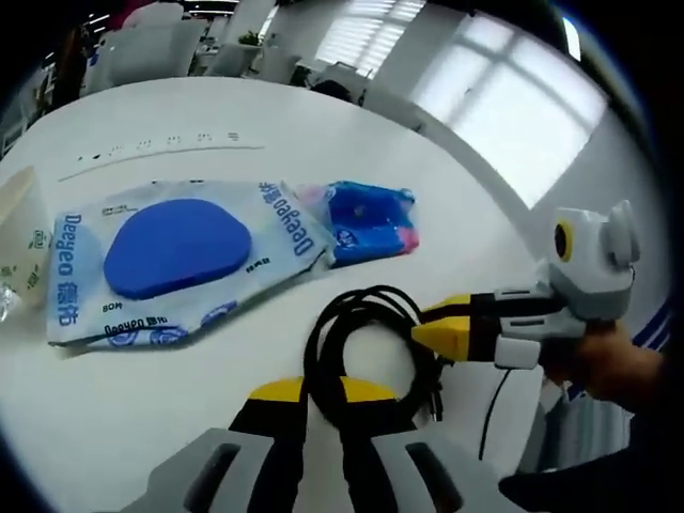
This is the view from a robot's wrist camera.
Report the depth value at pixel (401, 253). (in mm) 278
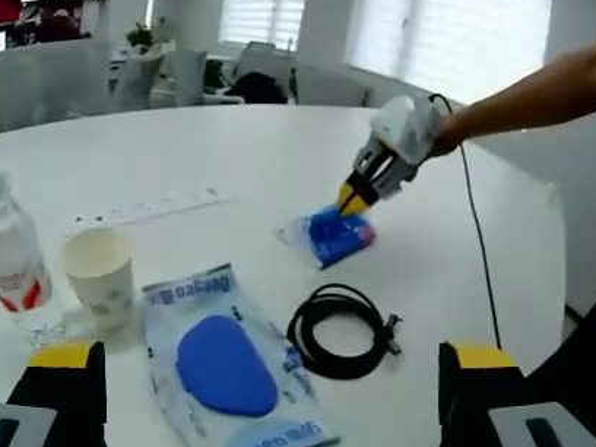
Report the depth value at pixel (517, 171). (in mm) 1105
